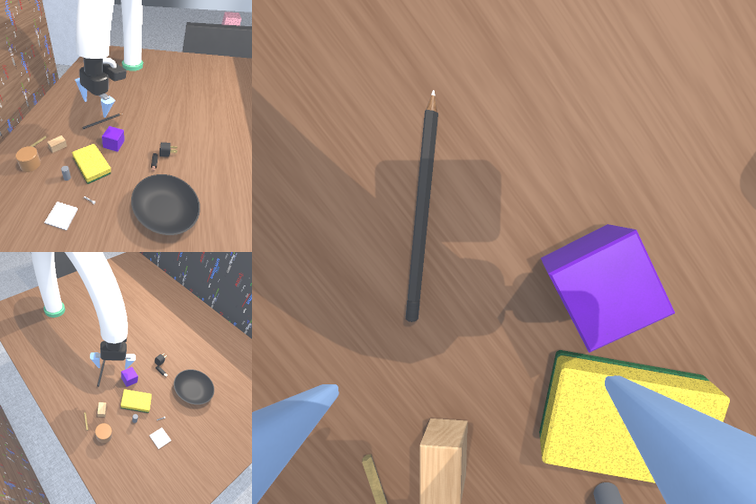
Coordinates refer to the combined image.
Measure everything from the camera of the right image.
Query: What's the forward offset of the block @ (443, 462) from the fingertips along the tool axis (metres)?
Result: ~0.079m
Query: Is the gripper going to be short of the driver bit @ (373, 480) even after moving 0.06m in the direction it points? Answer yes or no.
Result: yes
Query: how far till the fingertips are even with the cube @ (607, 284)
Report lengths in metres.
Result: ~0.049m
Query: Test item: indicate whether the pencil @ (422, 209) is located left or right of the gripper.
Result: left
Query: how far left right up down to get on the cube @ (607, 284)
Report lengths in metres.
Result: right 0.059m, then up 0.021m
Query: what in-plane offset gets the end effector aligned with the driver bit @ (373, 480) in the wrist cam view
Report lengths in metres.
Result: left 0.080m, then down 0.129m
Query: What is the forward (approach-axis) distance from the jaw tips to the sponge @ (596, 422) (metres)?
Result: ~0.073m
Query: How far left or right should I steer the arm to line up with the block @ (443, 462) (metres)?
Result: left 0.026m
